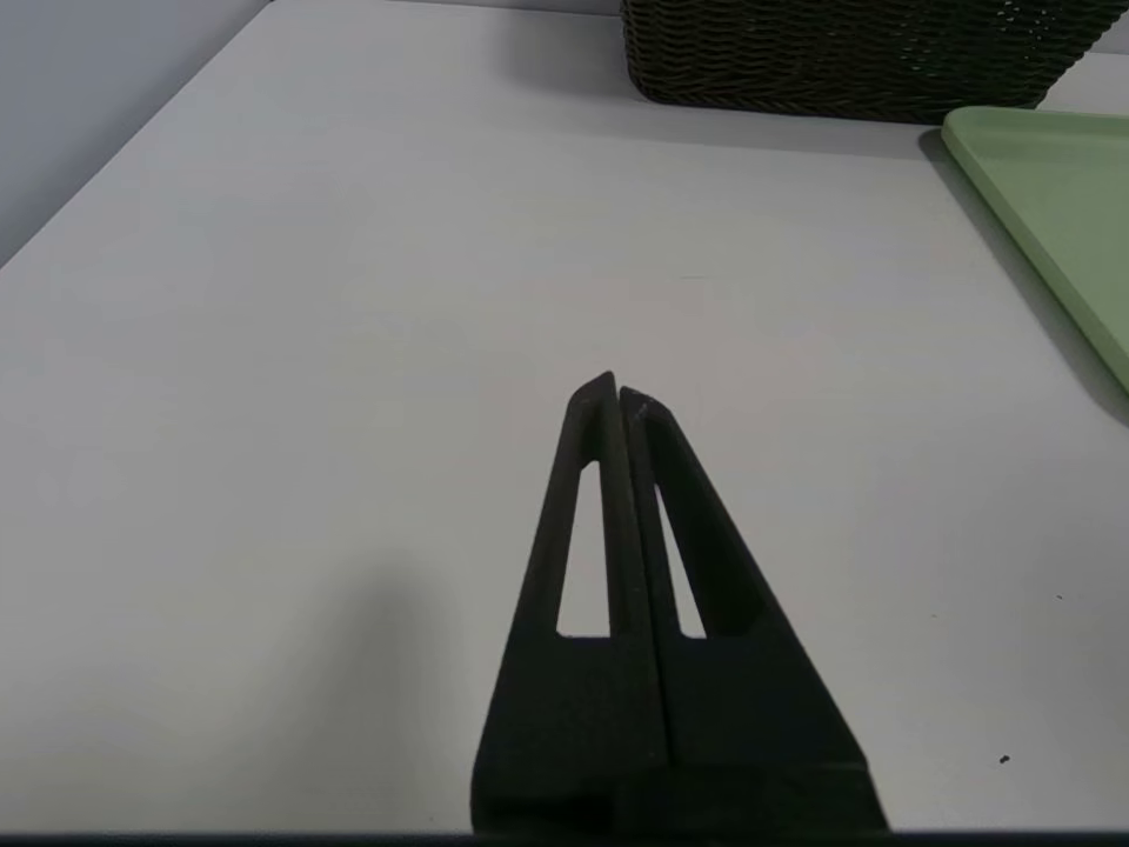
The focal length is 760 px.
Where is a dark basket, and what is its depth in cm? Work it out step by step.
Location: (880, 60)
Opposite edges: (628, 61), (1074, 61)
Size in the image = 1074 - 628 = 446 px
Actual size: about 23.8 cm
Distance = focal length * actual size / size in the image = 760 * 23.8 / 446 = 40.6 cm
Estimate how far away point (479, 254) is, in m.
0.321
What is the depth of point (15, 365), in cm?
25.9
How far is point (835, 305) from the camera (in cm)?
30.7
